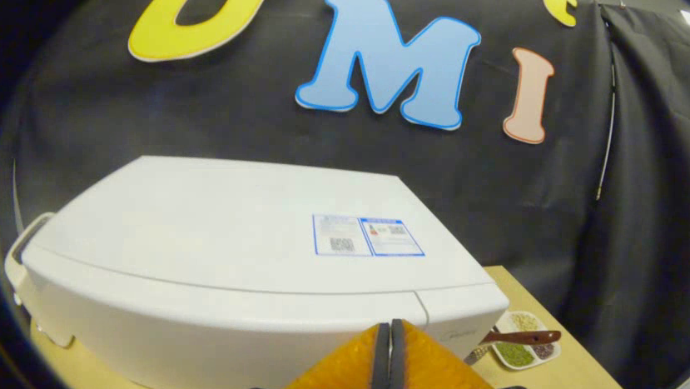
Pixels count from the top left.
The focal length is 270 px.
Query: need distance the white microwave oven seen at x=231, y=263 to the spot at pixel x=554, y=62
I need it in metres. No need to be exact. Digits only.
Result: 0.89
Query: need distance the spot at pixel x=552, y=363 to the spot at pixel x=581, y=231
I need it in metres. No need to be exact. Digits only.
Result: 0.53
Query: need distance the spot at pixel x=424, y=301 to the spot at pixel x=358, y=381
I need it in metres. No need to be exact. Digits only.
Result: 0.09
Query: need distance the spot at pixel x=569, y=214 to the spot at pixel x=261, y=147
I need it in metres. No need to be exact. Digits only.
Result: 0.86
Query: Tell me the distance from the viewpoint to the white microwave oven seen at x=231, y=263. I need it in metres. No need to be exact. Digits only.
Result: 0.16
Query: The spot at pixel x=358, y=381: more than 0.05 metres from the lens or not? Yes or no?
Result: Yes.
